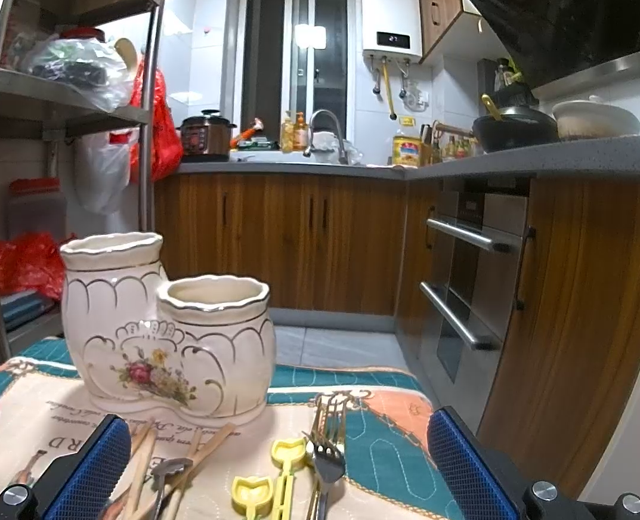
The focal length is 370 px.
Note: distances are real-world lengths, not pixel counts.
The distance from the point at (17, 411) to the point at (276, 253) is 1.49 m.
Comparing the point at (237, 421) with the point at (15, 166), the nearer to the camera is the point at (237, 421).
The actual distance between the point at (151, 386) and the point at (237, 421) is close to 0.07 m.
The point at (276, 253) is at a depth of 1.69 m.
